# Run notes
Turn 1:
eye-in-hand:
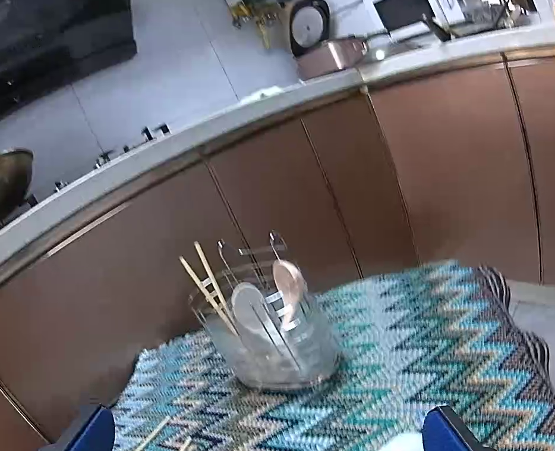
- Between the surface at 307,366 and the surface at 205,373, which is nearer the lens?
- The nearer one is the surface at 307,366.
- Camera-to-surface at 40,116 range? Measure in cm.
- Roughly 99.2 centimeters from the viewpoint.
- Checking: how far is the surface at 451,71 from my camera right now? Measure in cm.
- The camera is 83.6 centimeters from the surface at 451,71.
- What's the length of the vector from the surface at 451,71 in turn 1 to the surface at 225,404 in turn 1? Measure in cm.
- approx 93.1 centimeters
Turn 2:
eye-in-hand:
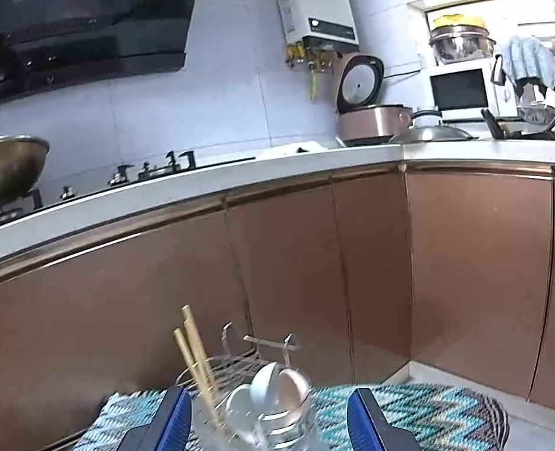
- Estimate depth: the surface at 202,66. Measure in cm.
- Roughly 125.0 centimeters from the viewpoint.
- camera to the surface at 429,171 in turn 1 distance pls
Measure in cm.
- I'd say 104.4 centimeters.
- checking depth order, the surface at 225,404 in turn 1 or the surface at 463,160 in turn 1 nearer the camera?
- The surface at 225,404 in turn 1, I think.
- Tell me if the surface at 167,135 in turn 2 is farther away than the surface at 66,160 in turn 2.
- Yes.
